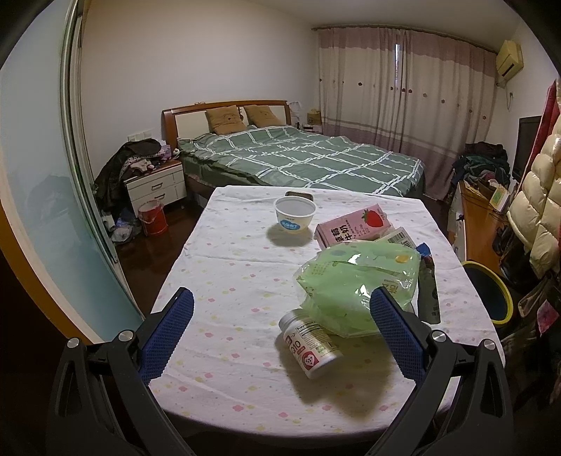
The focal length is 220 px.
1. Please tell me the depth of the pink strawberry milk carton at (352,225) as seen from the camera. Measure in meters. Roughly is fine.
0.33
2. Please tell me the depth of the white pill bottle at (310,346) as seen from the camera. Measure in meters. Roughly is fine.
0.21
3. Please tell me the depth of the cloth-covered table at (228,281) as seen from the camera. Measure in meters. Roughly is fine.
0.35
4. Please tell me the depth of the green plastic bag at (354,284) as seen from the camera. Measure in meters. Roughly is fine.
0.21
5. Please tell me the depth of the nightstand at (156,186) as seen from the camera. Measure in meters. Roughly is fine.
1.73
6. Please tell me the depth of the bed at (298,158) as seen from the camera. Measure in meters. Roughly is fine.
1.65
